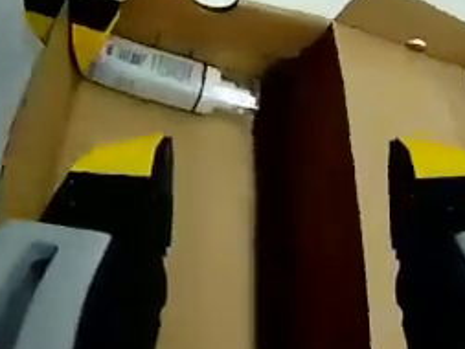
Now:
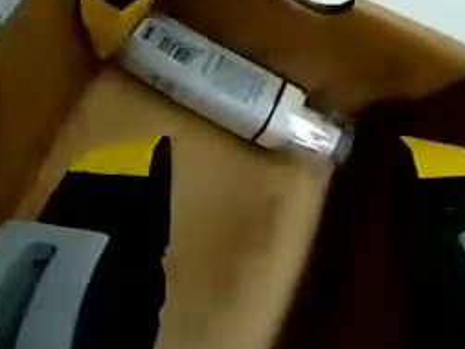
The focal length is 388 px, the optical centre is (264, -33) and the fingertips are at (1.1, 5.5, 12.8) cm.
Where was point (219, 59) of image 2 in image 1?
[160, 58]
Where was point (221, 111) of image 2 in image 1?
[167, 94]
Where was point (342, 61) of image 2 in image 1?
[240, 42]
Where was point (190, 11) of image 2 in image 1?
[133, 29]
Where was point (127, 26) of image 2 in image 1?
[100, 45]
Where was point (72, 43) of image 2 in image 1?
[68, 67]
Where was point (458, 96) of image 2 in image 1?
[319, 50]
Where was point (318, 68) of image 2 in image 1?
[225, 51]
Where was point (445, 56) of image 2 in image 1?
[305, 25]
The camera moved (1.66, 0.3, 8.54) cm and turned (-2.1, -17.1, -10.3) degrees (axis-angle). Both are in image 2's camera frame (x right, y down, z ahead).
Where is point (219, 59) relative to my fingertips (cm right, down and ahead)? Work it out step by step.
In image 1: (160, 58)
Lens distortion: too large to triangulate
Estimated depth ≈ 16.8 cm
Right of the camera = (x − centre x) × depth / focal length = (219 − 264) × 16.8 / 388 = -1.9 cm
Down from the camera = (y − centre y) × depth / focal length = (59 − (-33)) × 16.8 / 388 = 4.0 cm
From the fingertips = (right, down, depth) − fingertips = (-1.9, 4.0, 16.8) − (1.1, 5.5, 12.8) = (-3.0, -1.5, 4.0) cm
Between the fingers? no
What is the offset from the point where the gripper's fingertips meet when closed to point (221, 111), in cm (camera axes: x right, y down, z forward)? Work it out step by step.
In image 1: (167, 94)
Lens distortion: too large to triangulate
Estimated depth ≈ 16.0 cm
Right of the camera ≈ -1.9 cm
Down from the camera ≈ 6.3 cm
From the fingertips = (right, down, depth) − fingertips = (-1.9, 6.3, 16.0) − (1.1, 5.5, 12.8) = (-3.0, 0.8, 3.2) cm
Between the fingers? no
